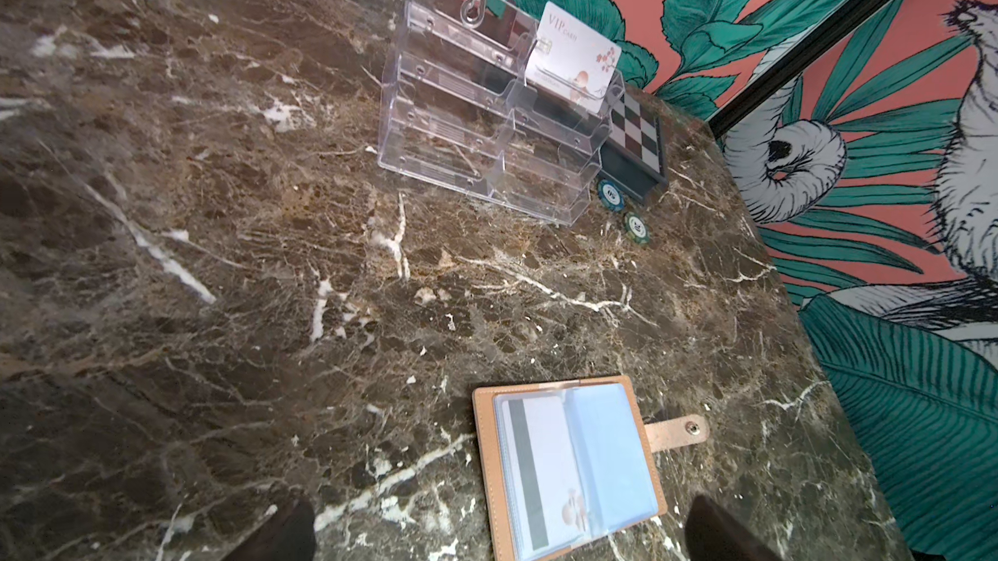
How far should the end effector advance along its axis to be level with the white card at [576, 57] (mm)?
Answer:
Looks like 331 mm.
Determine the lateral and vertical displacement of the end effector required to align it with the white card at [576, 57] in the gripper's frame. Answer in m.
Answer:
Move the gripper 0.077 m right and 0.118 m up.
